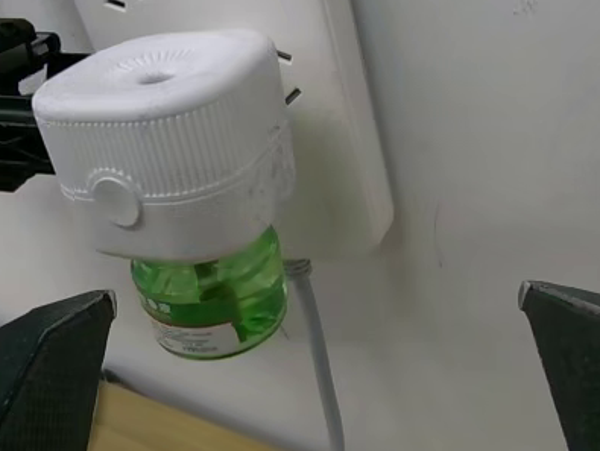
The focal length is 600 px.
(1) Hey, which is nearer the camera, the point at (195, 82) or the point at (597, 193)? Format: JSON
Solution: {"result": "point at (195, 82)"}
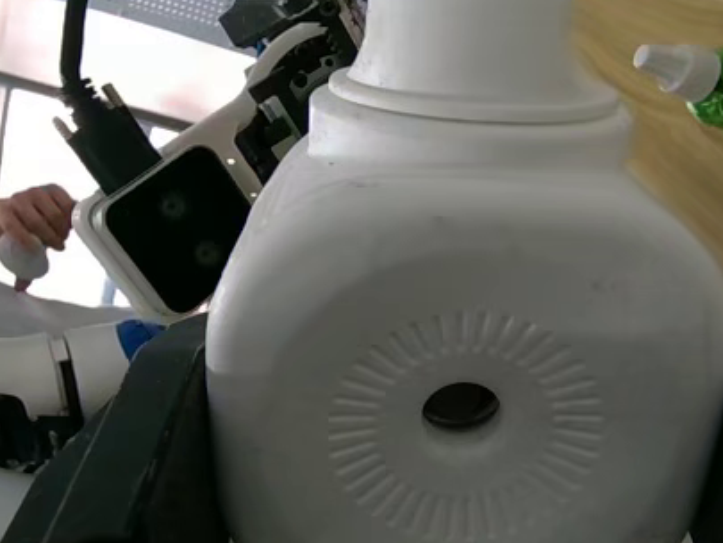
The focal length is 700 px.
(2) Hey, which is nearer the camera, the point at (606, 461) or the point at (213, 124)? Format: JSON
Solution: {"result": "point at (606, 461)"}
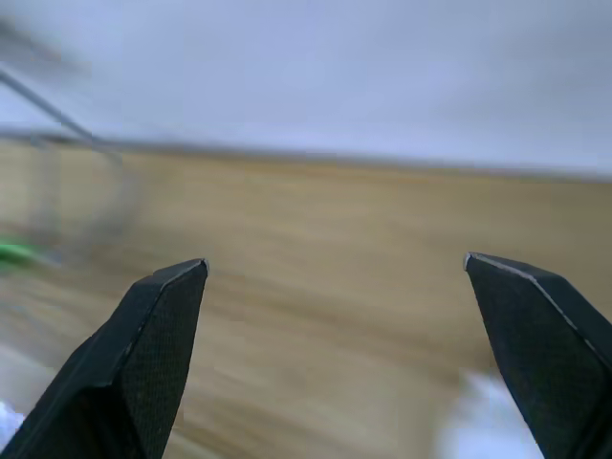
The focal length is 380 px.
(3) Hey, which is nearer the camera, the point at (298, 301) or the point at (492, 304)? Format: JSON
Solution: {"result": "point at (492, 304)"}
